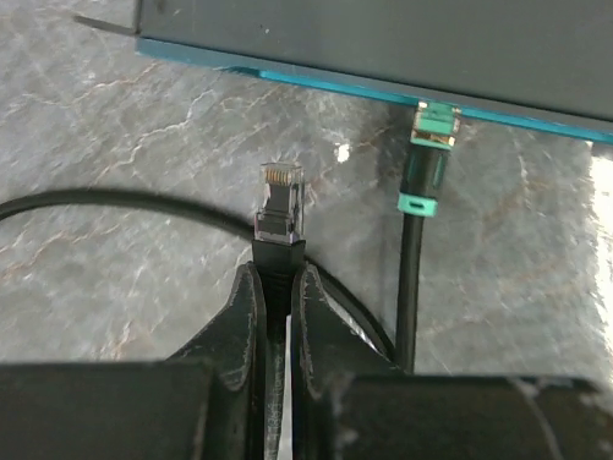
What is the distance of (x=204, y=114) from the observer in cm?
17.0

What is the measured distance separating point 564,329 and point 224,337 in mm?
126

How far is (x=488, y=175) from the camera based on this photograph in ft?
0.51

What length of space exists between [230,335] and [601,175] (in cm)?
12.7

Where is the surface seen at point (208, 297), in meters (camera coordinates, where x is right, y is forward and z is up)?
(-0.038, 0.188, -0.027)

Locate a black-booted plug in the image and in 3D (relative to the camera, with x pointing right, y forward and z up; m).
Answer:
[282,192], at (-0.007, 0.130, 0.010)

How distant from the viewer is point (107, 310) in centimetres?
19.9

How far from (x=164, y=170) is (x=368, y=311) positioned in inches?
3.62

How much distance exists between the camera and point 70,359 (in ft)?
0.69

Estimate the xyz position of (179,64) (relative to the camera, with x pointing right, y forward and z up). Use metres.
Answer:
(-0.046, 0.168, 0.059)

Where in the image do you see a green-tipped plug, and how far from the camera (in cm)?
(432, 131), 13.8 cm

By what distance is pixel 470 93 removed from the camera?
0.11m

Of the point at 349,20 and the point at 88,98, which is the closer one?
the point at 349,20

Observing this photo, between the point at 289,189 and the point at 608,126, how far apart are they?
0.08 metres

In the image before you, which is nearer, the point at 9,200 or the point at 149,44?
the point at 149,44

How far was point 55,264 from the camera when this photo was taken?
199 millimetres

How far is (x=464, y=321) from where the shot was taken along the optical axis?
0.17 m

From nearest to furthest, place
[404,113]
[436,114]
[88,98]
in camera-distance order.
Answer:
[436,114], [404,113], [88,98]

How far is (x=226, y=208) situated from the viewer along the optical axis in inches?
6.96
